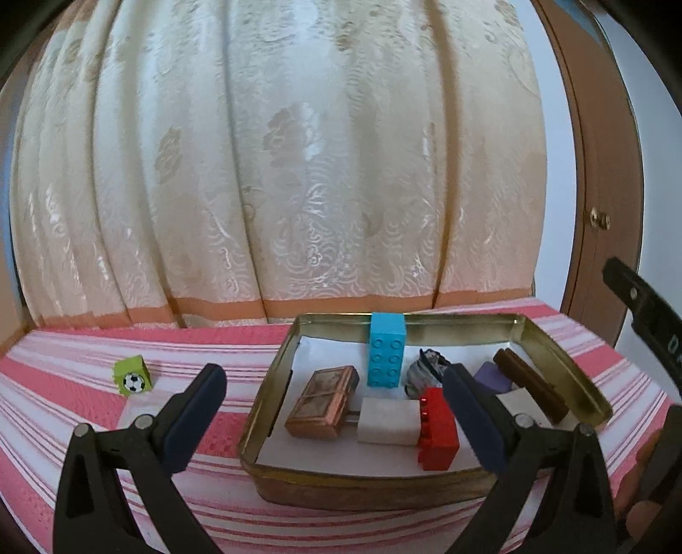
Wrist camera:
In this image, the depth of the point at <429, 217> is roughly 34 centimeters.
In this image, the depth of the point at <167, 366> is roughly 27 centimeters.
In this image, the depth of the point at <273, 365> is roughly 20 centimeters.
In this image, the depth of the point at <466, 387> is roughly 8 centimeters.
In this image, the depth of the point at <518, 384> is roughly 19 centimeters.
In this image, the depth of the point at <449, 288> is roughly 40 centimeters.
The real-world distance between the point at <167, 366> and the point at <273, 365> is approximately 17 centimeters.
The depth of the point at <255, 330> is 36 centimeters.
